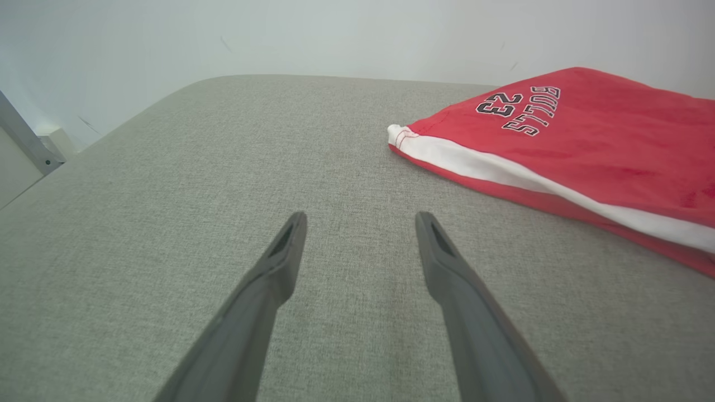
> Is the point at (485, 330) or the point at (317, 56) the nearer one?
point at (485, 330)
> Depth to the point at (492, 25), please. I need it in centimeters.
49.5
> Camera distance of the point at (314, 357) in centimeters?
14.0
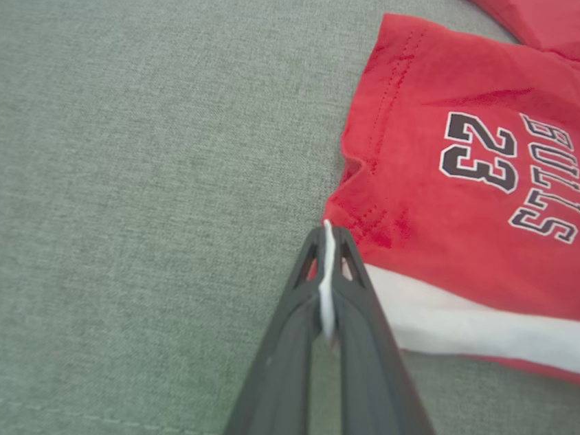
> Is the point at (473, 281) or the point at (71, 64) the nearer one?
point at (473, 281)
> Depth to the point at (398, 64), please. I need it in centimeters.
16.1
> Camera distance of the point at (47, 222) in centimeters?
12.5
